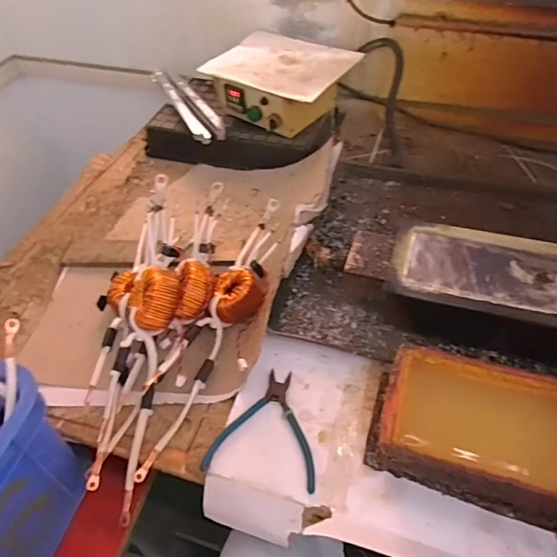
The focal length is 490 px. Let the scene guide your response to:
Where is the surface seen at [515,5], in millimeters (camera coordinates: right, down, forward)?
(409, -471, 817)

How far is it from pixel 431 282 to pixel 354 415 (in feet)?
0.618

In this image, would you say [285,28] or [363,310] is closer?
[363,310]

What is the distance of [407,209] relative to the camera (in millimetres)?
812

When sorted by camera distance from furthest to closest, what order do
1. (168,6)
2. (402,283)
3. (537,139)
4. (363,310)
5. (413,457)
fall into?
(168,6) → (537,139) → (363,310) → (402,283) → (413,457)

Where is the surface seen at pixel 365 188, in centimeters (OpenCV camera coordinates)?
(15.3, -15.8, 85.2)

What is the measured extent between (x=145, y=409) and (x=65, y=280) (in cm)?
29.0

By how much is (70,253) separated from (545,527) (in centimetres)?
75.4

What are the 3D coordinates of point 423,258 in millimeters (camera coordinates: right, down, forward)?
(188, -25, 627)

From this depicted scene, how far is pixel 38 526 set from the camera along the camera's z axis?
54.8 centimetres

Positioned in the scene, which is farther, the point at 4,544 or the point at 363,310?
the point at 363,310

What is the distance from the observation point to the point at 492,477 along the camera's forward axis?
1.509 ft

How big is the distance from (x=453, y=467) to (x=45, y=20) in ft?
4.385

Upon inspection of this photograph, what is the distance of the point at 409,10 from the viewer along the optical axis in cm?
87.5

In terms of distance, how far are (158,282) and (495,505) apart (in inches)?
18.10

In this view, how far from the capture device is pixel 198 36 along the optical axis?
1.171 metres

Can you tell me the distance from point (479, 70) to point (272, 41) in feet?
1.312

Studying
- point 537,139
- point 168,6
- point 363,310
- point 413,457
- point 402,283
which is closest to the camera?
point 413,457

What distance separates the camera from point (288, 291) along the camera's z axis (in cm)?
71.0

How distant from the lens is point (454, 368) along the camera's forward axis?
554mm

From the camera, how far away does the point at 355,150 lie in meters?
0.963

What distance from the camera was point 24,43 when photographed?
122.8 cm

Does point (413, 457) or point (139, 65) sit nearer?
point (413, 457)
